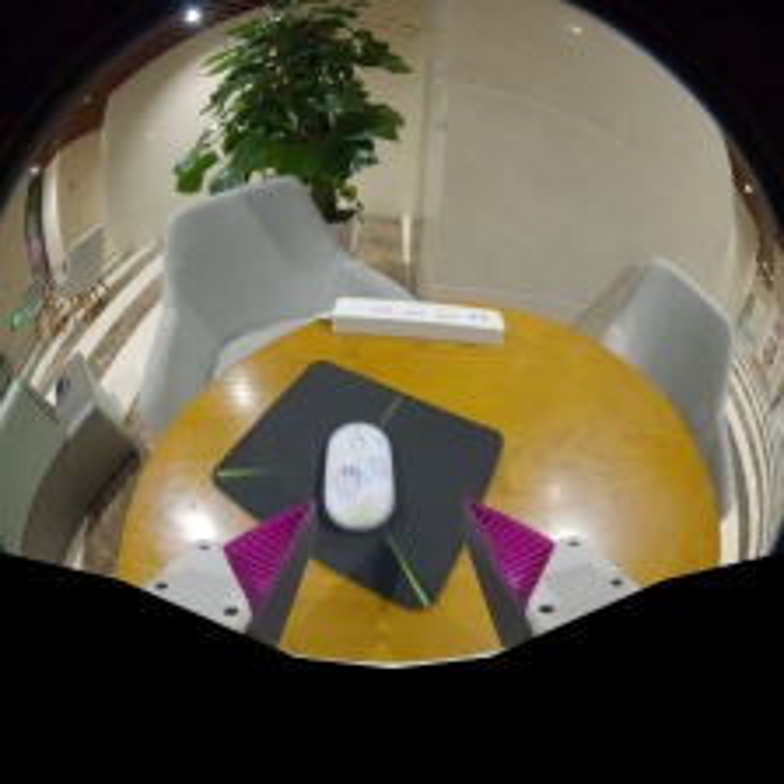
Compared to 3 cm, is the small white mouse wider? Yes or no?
Yes
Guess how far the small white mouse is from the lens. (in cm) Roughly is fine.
25 cm
